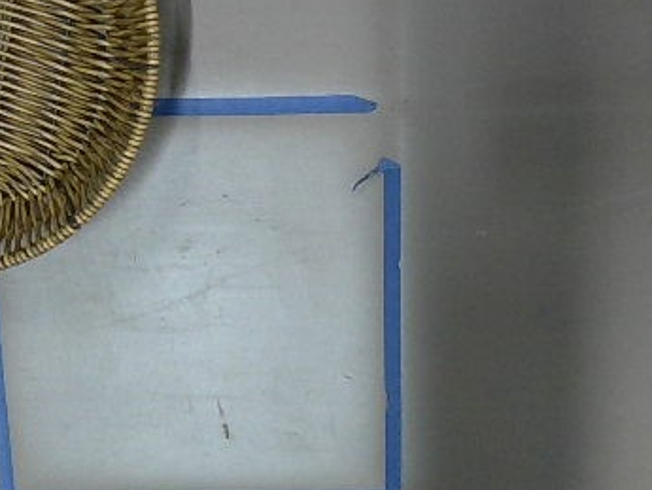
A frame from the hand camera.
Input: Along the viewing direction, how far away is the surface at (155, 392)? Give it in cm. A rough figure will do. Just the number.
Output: 53
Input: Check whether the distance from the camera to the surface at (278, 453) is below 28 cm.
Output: No
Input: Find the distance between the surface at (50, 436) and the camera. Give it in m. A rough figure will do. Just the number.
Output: 0.54
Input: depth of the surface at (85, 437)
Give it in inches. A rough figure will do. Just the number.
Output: 21
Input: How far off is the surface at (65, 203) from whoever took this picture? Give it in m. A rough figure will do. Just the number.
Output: 0.49
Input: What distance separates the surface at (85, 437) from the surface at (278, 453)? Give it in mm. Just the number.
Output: 118
